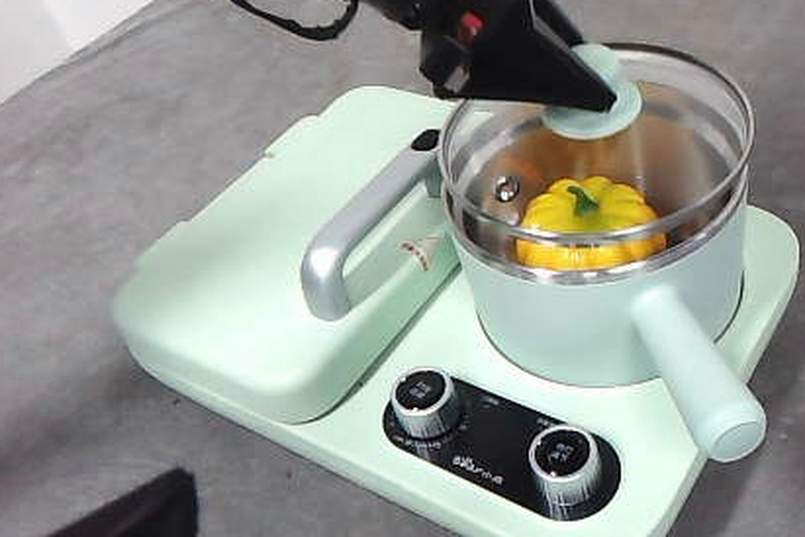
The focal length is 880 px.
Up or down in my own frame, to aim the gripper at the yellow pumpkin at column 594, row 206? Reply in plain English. For pointing at the yellow pumpkin at column 594, row 206, the required vertical shift in the end effector's frame is down.
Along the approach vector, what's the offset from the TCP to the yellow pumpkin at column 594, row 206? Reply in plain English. The remaining forward travel before the fingers are even with the yellow pumpkin at column 594, row 206 is 35.8 cm.
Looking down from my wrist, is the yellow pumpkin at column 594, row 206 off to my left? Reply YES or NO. NO
